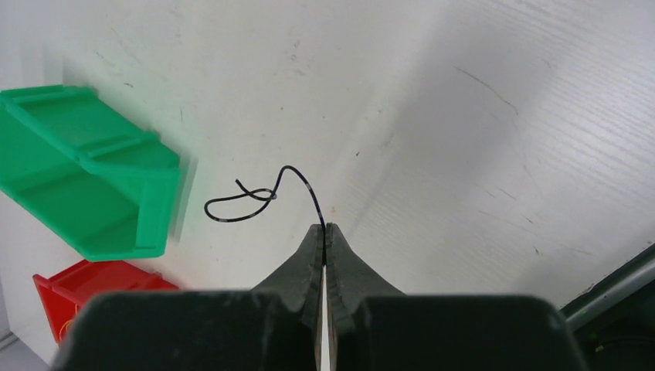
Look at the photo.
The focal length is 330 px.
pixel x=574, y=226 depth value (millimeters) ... 215
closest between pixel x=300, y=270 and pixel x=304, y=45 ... pixel x=300, y=270
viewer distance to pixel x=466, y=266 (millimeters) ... 256
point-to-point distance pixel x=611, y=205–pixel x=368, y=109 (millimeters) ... 166
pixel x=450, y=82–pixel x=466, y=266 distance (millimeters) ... 139
